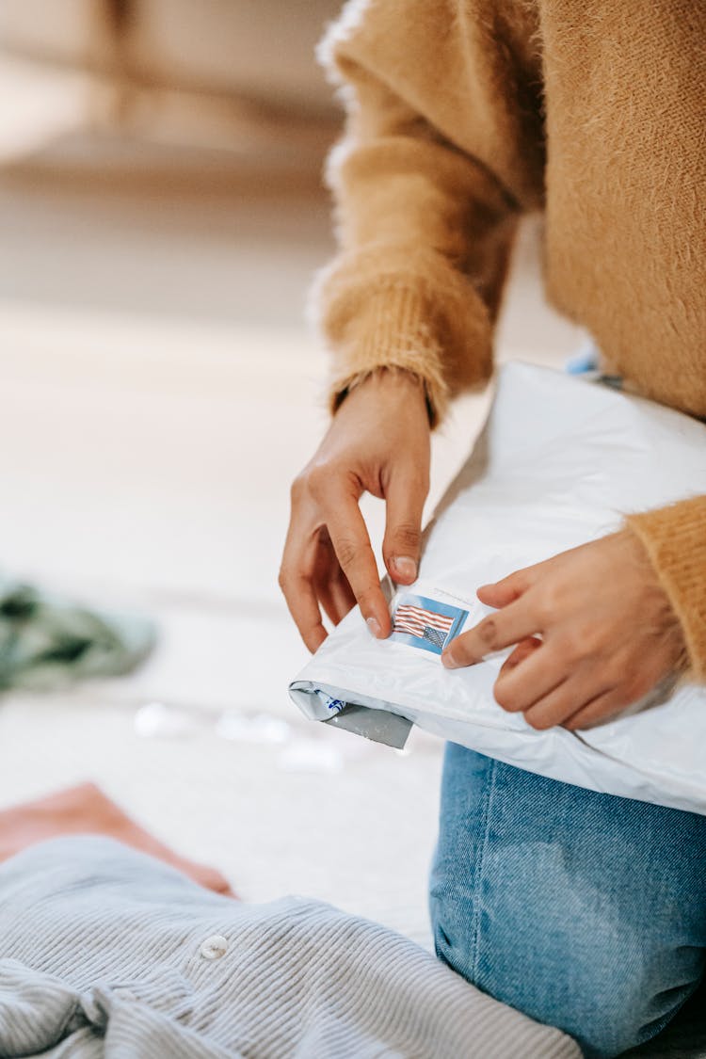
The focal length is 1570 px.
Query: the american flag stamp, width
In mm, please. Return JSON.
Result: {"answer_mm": 33}
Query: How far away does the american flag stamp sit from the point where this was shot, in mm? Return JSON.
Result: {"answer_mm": 747}
